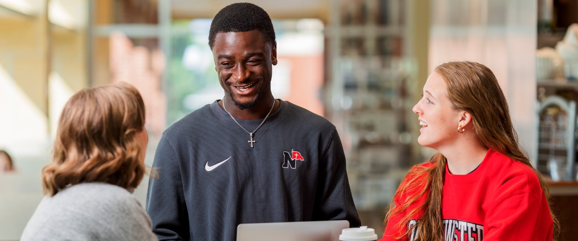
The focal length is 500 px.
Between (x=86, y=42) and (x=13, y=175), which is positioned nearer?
(x=13, y=175)

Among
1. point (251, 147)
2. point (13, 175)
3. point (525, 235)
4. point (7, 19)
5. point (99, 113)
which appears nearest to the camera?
point (99, 113)

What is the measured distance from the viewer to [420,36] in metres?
6.91

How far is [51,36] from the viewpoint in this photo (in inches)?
264

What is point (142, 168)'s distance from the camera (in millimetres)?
1270

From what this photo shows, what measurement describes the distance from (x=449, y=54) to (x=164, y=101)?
378 centimetres

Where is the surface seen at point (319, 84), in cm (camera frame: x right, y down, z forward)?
(43, -51, 703)

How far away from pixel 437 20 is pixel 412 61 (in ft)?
2.53

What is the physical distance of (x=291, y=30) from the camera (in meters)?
6.96

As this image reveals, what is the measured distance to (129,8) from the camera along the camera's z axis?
6.93 meters

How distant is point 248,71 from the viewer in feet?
5.38

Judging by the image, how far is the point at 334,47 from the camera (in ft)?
22.9

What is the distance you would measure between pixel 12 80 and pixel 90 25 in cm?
127

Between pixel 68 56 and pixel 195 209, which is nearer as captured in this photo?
pixel 195 209

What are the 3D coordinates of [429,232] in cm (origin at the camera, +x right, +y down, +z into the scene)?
(46, 37, 165)

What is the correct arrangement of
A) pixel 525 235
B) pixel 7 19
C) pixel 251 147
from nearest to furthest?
pixel 525 235 < pixel 251 147 < pixel 7 19

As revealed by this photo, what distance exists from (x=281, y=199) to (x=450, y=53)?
15.7 ft

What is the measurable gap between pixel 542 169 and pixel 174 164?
13.9 feet

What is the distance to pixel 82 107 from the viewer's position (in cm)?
120

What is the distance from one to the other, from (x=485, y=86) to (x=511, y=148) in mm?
218

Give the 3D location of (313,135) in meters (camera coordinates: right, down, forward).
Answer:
(0.09, 0.05, 1.77)

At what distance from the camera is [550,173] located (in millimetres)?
4578

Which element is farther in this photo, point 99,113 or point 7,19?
point 7,19
